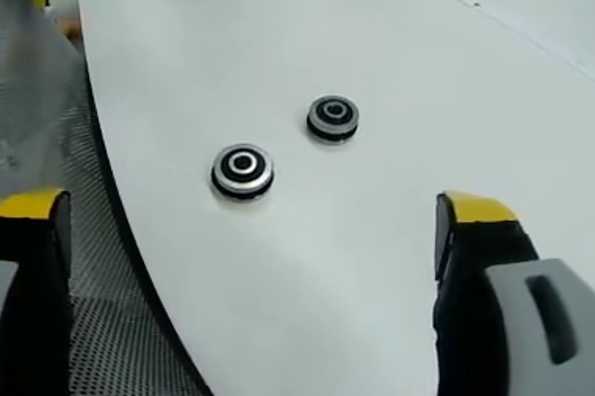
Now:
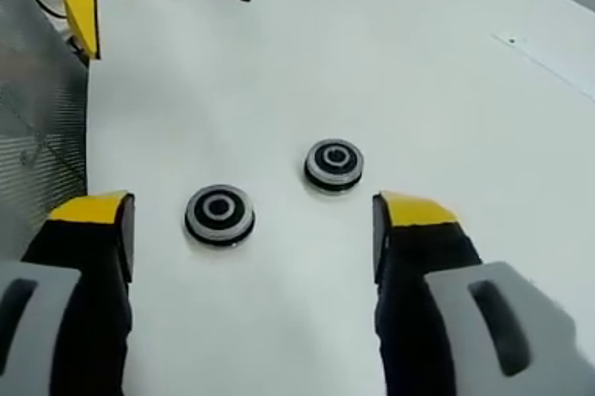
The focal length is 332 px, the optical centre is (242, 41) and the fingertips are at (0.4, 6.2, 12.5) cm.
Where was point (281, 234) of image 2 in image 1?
[294, 183]
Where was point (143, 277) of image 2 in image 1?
[171, 237]
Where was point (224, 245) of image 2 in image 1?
[249, 198]
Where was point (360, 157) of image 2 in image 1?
[356, 110]
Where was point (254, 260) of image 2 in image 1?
[277, 209]
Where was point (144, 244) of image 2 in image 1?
[175, 205]
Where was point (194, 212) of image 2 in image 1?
[221, 168]
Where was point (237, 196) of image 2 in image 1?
[257, 152]
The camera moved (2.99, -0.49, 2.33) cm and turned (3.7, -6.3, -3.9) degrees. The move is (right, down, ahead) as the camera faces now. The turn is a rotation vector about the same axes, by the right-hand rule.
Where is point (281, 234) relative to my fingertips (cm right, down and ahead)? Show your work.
Same point in image 1: (294, 183)
Lens distortion: significant, but it mostly cancels in the depth
With the camera's turn undone = (294, 183) rotated by (-3.7, 6.3, 3.9) degrees = (323, 217)
Shift in x = 323 - 281 = 42 px
Pixels from centre = 323 - 242 = 81 px
Depth = (focal length · move right - pixels from centre · move ahead) / shift = (332 · 2.99 - 81 · 2.33) / 42 = (992.68 - 188.73) / 42 = 803.95 / 42 = 19.1 cm
Right of the camera ≈ 2.5 cm
Down from the camera ≈ 12.7 cm
Offset = (right, down, depth) - fingertips = (2.5, 12.7, 19.1) - (0.4, 6.2, 12.5) = (2.1, 6.5, 6.6) cm
Is that point where the fingertips would close? no
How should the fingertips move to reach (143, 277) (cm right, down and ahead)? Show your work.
Same point in image 1: (171, 237)
Lens distortion: too large to triangulate
Estimated depth ≈ 15.5 cm
Right of the camera ≈ -5.9 cm
Down from the camera ≈ 14.2 cm
Offset = (right, down, depth) - fingertips = (-5.9, 14.2, 15.5) - (0.4, 6.2, 12.5) = (-6.3, 8.0, 3.0) cm
Is that point where the fingertips would close? no
